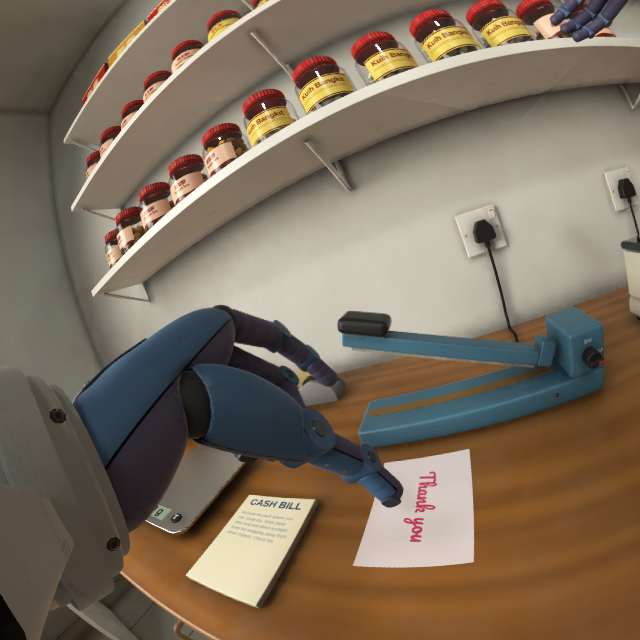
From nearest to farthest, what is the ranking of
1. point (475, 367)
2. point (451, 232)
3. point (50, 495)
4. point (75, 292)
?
point (50, 495) < point (475, 367) < point (451, 232) < point (75, 292)

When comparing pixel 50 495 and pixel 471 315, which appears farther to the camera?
pixel 471 315

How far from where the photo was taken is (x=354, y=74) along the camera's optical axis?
18.35 inches

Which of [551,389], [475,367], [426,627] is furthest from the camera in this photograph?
[475,367]

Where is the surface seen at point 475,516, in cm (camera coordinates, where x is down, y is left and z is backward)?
(16.6, -13.2, -18.1)

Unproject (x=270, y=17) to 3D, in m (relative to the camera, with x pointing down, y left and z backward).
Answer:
(-0.572, 0.094, -0.326)

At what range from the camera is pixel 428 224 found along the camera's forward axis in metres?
0.521

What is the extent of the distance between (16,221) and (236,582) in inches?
67.88

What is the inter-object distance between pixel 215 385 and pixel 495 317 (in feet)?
1.937

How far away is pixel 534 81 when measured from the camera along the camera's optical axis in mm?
290

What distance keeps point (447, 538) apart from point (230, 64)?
827mm

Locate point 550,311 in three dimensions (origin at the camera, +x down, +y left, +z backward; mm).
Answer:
(-18, -482, -471)

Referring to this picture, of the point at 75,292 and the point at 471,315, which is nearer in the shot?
the point at 471,315

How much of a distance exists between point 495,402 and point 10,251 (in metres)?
1.790

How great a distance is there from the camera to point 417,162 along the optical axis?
0.491 meters

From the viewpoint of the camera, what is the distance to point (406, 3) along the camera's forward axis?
0.332 m

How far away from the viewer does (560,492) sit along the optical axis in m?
0.151

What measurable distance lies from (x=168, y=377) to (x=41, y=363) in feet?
4.790

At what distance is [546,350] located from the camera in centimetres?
25.7

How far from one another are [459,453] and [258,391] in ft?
0.894

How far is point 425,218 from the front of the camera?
520mm

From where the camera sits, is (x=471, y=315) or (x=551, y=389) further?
(x=471, y=315)

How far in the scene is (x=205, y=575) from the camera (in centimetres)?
19.2
